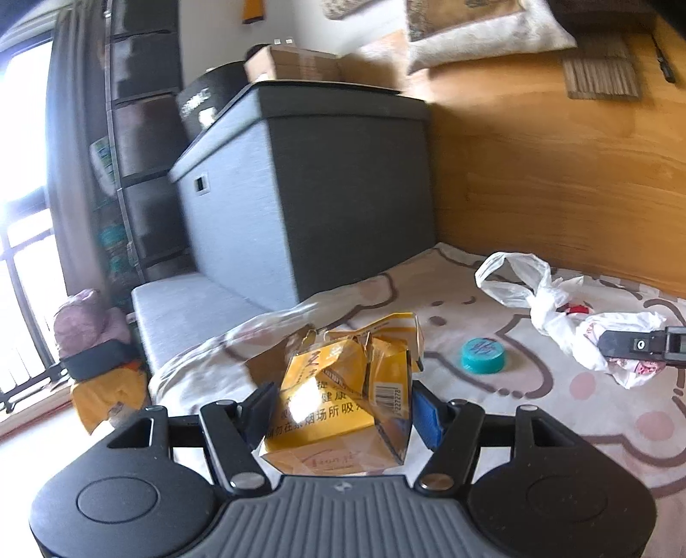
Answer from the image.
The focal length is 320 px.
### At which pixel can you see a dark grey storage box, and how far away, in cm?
(309, 180), 43cm

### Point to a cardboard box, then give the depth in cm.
(296, 64), 58cm

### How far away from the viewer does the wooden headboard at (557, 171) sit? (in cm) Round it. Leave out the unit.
41

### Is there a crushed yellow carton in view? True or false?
true

